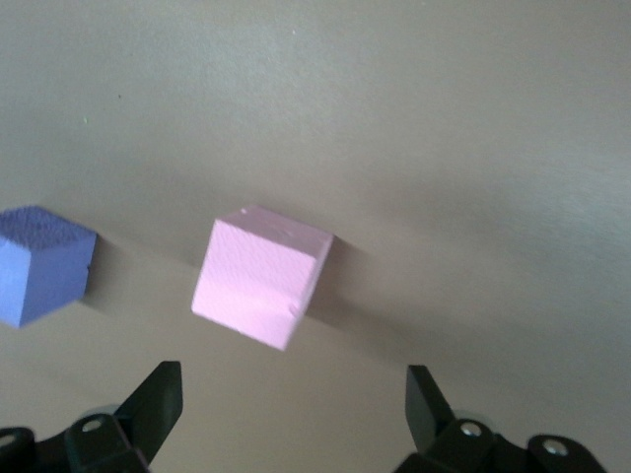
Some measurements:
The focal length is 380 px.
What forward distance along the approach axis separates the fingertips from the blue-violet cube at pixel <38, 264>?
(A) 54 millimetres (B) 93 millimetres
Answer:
(B)
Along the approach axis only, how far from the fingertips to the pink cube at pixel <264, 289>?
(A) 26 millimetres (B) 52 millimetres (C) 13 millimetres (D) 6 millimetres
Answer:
(B)
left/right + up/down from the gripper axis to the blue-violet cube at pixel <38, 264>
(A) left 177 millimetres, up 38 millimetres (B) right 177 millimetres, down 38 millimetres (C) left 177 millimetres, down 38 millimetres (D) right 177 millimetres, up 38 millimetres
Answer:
(A)
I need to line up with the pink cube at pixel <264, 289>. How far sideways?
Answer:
Left 20 millimetres.
